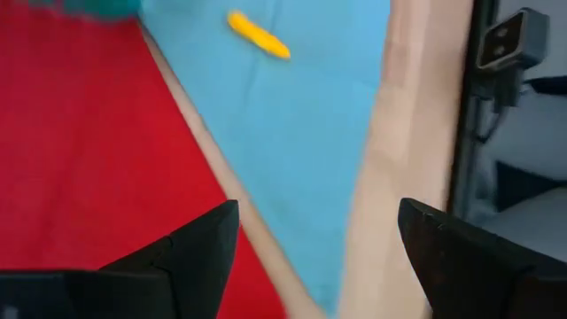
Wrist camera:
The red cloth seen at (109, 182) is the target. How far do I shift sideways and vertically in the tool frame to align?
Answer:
15.1 cm left, then 3.6 cm down
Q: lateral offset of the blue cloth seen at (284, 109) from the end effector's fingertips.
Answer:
1.2 cm left
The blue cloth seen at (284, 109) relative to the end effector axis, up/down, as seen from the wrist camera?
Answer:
1.2 cm up
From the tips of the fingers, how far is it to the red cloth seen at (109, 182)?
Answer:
19.0 cm
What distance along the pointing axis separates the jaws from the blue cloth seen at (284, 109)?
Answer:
16.4 cm
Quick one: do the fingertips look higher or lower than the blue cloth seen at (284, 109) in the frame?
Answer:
lower
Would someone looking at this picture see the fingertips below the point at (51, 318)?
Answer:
no
